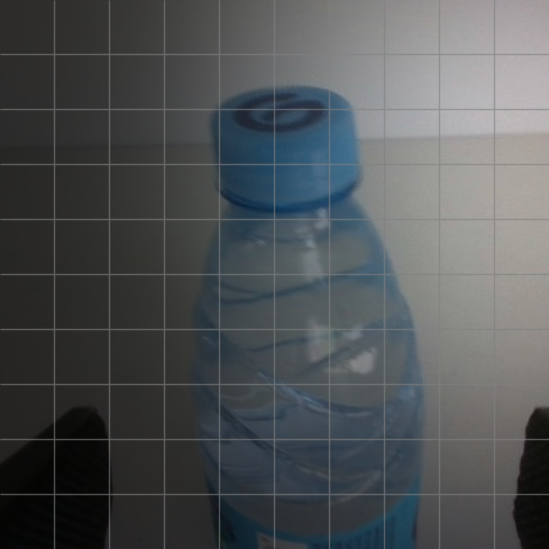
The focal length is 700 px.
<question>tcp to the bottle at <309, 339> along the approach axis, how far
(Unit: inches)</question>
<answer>Roughly 1.8 in.</answer>
